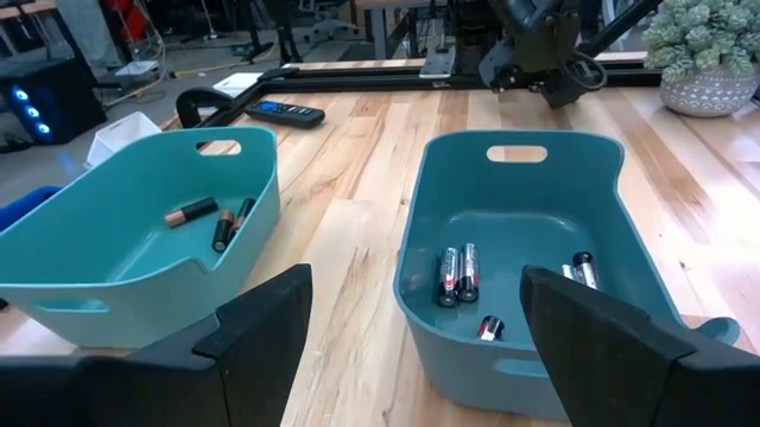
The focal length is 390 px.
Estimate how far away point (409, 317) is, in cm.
17.4
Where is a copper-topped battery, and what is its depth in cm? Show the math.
Position in the image: (204, 206)
Edges: (167, 221), (215, 202)
Size in pixels = √((215 − 167)² + (221 − 202)²) = 52 px
Physical size ≈ 4.8 cm
Depth = focal length × physical size / size in pixels = 390 × 4.8 / 52 = 36.0 cm
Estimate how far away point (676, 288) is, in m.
0.269
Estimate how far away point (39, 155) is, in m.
2.819
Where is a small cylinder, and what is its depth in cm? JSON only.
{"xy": [222, 230], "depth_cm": 34.5}
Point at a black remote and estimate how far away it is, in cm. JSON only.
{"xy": [278, 113], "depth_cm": 56.7}
